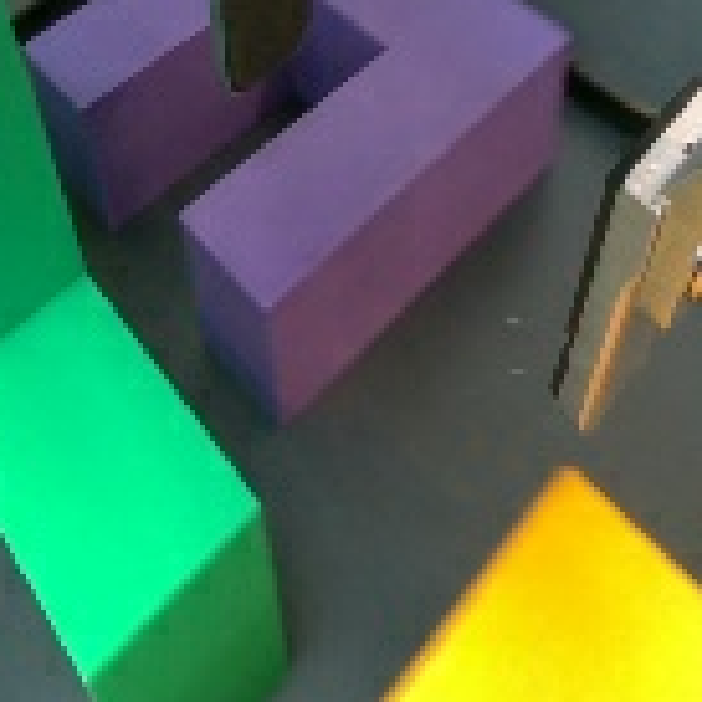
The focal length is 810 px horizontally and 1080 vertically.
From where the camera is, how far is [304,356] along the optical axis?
6.82 inches

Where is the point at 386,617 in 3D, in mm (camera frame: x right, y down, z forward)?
(7, 39, 157)

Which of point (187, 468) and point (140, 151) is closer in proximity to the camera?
point (187, 468)

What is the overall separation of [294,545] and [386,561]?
0.063ft

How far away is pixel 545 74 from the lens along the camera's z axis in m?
0.20

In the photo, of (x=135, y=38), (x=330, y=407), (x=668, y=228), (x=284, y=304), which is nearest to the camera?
(x=668, y=228)

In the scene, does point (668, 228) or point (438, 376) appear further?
point (438, 376)

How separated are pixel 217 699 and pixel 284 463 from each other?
0.162 feet

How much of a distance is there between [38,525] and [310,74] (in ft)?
0.47

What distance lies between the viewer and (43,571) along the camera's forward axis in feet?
0.37

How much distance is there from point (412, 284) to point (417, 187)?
2.3 centimetres

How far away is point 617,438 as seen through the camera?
0.578ft

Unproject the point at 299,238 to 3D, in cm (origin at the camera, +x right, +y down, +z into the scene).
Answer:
(-1.1, -1.7, 16.7)

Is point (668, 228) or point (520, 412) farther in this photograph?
point (520, 412)

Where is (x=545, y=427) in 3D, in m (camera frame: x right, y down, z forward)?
(0.043, 0.013, 0.178)

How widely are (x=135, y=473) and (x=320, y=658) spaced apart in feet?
0.17

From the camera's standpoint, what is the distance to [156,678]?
0.12 metres

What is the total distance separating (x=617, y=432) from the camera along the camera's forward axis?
177mm

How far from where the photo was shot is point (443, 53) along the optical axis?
19.8 centimetres

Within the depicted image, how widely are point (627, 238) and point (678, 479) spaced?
76 mm

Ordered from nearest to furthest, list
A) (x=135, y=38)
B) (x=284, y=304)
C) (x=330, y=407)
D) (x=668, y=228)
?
(x=668, y=228) < (x=284, y=304) < (x=330, y=407) < (x=135, y=38)

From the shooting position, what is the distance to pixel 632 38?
22.1 cm

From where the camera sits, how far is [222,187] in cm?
17.5
